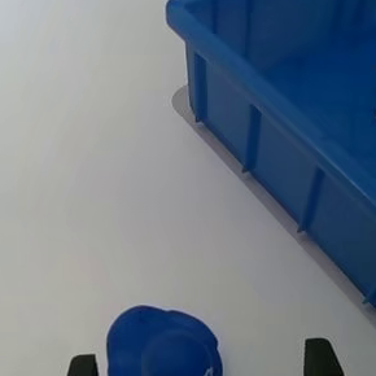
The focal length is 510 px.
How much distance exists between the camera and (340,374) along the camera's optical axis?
0.163m

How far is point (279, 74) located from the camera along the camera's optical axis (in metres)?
0.321

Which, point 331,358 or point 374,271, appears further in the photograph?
point 374,271

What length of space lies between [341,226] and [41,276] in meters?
0.142

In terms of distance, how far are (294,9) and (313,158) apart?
143mm

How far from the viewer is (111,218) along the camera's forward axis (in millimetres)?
268

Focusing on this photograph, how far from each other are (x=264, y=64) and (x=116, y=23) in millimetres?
118

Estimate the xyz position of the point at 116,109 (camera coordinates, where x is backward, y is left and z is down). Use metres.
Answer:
(-0.315, 0.044, -0.048)

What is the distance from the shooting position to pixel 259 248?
0.255 m

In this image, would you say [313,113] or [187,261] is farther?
[313,113]

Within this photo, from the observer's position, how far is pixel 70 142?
301mm

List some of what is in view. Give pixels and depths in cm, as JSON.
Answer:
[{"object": "blue doll", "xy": [163, 366], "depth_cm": 18.1}]

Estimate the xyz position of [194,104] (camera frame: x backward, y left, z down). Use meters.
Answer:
(-0.295, -0.003, -0.048)

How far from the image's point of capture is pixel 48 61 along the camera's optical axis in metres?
0.345

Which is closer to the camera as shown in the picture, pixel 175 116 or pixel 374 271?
pixel 374 271

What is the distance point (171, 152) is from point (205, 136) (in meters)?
0.023

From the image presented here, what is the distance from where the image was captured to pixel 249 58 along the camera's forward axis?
309 mm

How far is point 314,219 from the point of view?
243 mm
